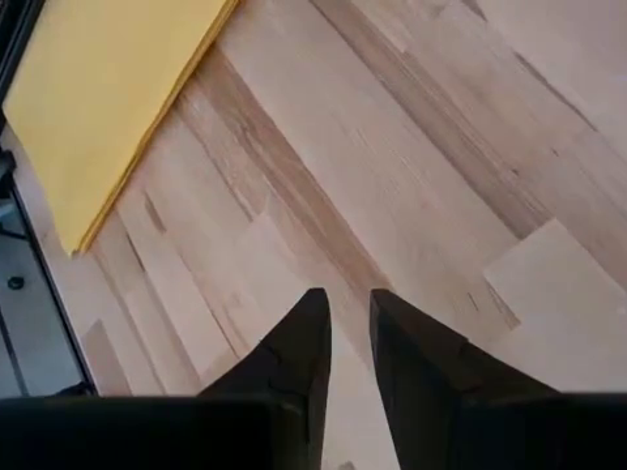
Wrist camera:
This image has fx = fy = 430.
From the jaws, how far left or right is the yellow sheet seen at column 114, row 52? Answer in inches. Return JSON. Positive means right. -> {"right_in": -7.6}
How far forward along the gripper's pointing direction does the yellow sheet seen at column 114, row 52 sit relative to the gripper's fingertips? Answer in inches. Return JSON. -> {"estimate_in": 12.4}
